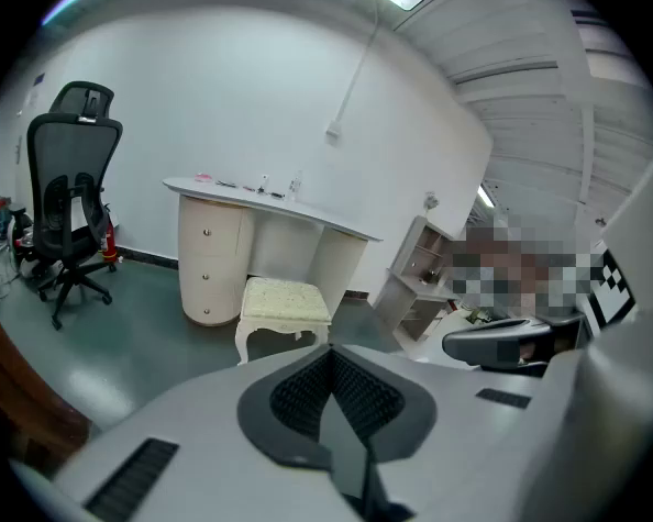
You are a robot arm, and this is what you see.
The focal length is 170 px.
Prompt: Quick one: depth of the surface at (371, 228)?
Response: about 1.413 meters

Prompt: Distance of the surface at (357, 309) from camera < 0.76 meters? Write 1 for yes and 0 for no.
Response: 0

